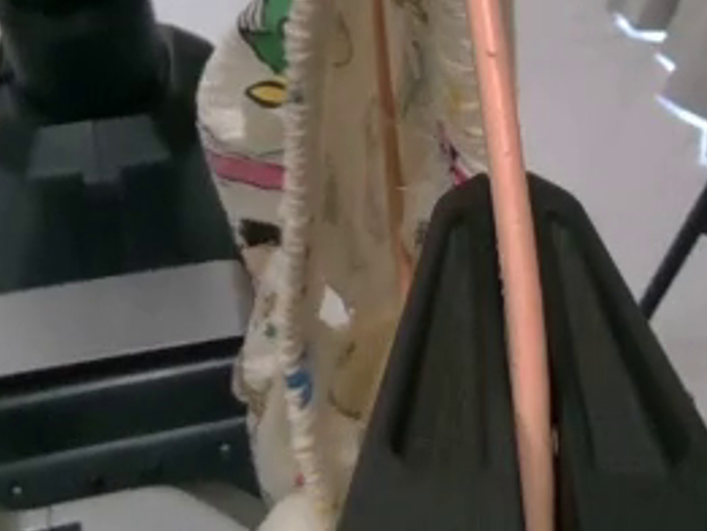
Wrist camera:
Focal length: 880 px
Which sits closer to the camera, the spot at pixel x=575, y=6 or the spot at pixel x=153, y=88, in this frame?

The spot at pixel x=153, y=88.

Estimate the camera's range to the spot at pixel x=196, y=315.

45.2 centimetres.

Give me the range from the camera to the spot at pixel x=635, y=9.

203.7 centimetres.

What distance is there between the spot at pixel x=575, y=6 and the spot at pixel x=153, y=88?

177.7 centimetres.

Depth reading at the spot at pixel x=98, y=293?

46.1 centimetres.

I'd like to know which is nearer the camera: the spot at pixel x=567, y=1 or the spot at pixel x=172, y=350.

The spot at pixel x=172, y=350.

